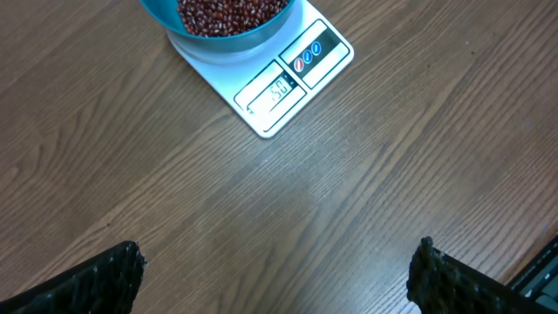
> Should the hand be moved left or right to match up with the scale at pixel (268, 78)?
left
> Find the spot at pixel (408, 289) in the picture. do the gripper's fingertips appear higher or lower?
higher
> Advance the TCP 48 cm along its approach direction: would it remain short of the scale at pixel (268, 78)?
nope
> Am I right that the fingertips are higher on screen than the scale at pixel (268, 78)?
nope
